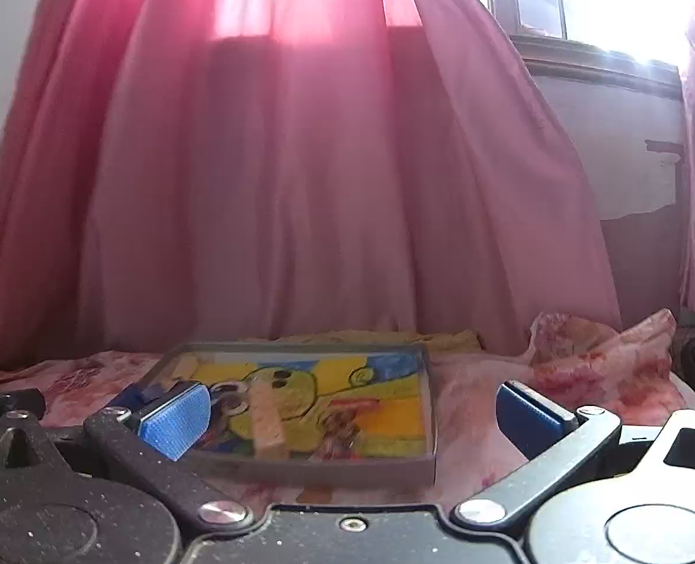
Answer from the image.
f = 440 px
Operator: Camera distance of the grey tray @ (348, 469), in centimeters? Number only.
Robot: 35.6
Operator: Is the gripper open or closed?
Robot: The gripper is open.
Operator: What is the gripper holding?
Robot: The gripper isn't holding anything.
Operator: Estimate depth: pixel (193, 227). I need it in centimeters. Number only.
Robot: 72.7
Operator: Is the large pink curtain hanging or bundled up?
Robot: It is hanging down in loose folds.
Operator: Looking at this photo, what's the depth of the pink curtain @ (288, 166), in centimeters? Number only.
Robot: 66.3
